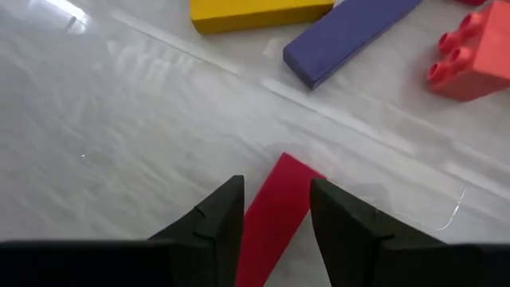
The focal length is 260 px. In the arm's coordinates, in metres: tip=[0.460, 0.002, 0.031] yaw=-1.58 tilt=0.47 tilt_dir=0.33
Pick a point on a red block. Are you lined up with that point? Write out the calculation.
Red block: at (271, 219)
Going straight down, the gripper lands at: (282, 185)
Error right in the image ≈ -0.005 m
Error up in the image ≈ -0.016 m
Image right, in the arm's axes = (cos(yaw), sin(yaw)) = (cos(-1.58), sin(-1.58)) = (-0.009, -1.000)
Image up, in the arm's axes = (-sin(yaw), cos(yaw)) = (1.000, -0.009)
Move = error right × image right + error up × image up = -0.005 × (-0.009, -1.000) + (-0.016) × (1.000, -0.009) = (-0.016, 0.005) m
New position = tip + move = (0.460, 0.002) + (-0.016, 0.005) = (0.444, 0.007) m
Length of the move = √((-0.016)² + 0.005²) = 0.017 m
Lined up (within 0.02 m)? 0.017 < 0.02, so yes
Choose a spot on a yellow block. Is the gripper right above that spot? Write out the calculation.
Yellow block: at (255, 12)
Going straight down, the gripper lands at: (282, 185)
Error right in the image ≈ -0.014 m
Error up in the image ≈ 0.089 m
Image right, in the arm's axes = (cos(yaw), sin(yaw)) = (cos(-1.58), sin(-1.58)) = (-0.009, -1.000)
Image up, in the arm's axes = (-sin(yaw), cos(yaw)) = (1.000, -0.009)
Move = error right × image right + error up × image up = -0.014 × (-0.009, -1.000) + 0.089 × (1.000, -0.009) = (0.089, 0.013) m
New position = tip + move = (0.460, 0.002) + (0.089, 0.013) = (0.549, 0.015) m
Length of the move = √(0.089² + 0.013²) = 0.090 m
Lined up (within 0.02 m)? 0.090 ≥ 0.02, so no
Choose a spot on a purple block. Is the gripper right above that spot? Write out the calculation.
Purple block: at (350, 36)
Going straight down, the gripper lands at: (282, 185)
Error right in the image ≈ 0.033 m
Error up in the image ≈ 0.073 m
Image right, in the arm's axes = (cos(yaw), sin(yaw)) = (cos(-1.58), sin(-1.58)) = (-0.009, -1.000)
Image up, in the arm's axes = (-sin(yaw), cos(yaw)) = (1.000, -0.009)
Move = error right × image right + error up × image up = 0.033 × (-0.009, -1.000) + 0.073 × (1.000, -0.009) = (0.073, -0.034) m
New position = tip + move = (0.460, 0.002) + (0.073, -0.034) = (0.533, -0.032) m
Length of the move = √(0.073² + (-0.034)²) = 0.081 m
Lined up (within 0.02 m)? 0.081 ≥ 0.02, so no
